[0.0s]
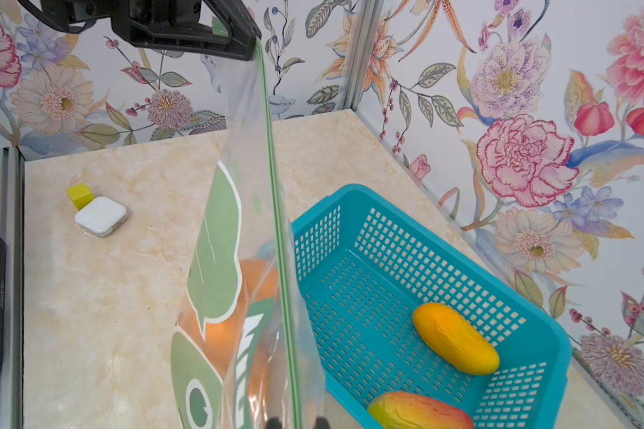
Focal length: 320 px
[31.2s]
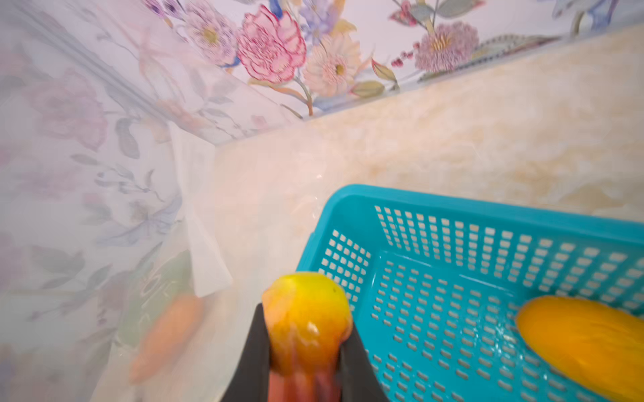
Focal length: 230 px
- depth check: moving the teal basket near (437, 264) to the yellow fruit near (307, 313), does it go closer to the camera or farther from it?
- Closer.
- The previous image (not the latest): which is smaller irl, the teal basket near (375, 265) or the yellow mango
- The yellow mango.
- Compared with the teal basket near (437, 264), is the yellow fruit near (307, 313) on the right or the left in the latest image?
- Left.
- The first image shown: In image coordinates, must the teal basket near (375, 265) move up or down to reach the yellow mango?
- Down.
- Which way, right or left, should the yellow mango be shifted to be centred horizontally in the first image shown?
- Left.
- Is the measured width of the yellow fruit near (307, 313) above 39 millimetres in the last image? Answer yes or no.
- No.
